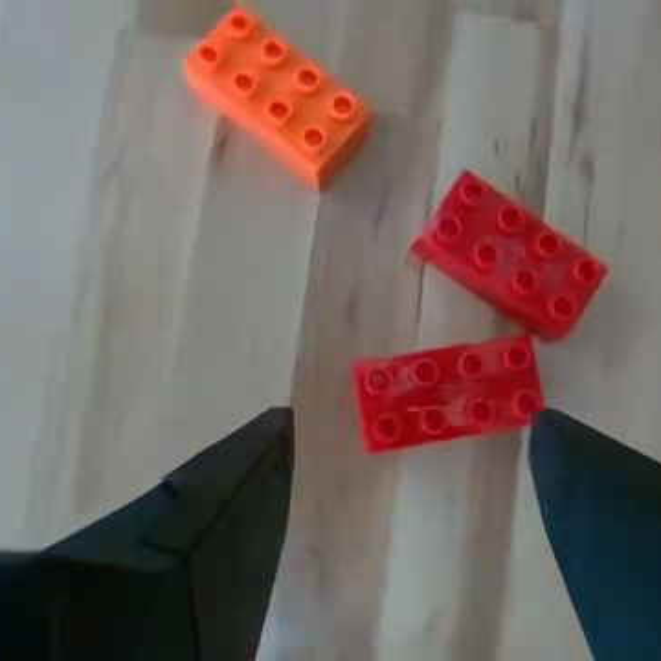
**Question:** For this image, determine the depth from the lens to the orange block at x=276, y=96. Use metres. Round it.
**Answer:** ~0.21 metres

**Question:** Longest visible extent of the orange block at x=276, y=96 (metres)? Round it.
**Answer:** ~0.07 metres

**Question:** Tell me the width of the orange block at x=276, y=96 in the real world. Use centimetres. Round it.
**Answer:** ~3 centimetres

